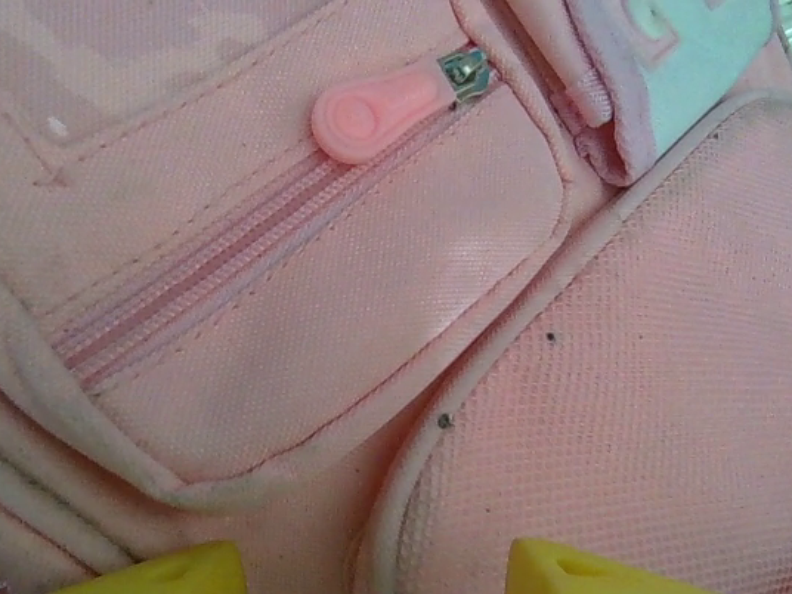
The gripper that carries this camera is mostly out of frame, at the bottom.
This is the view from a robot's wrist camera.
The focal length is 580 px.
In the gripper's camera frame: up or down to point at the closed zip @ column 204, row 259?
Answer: Up.
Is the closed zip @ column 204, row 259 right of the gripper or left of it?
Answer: Left.
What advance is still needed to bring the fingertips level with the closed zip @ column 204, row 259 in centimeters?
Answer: 1.3 cm.
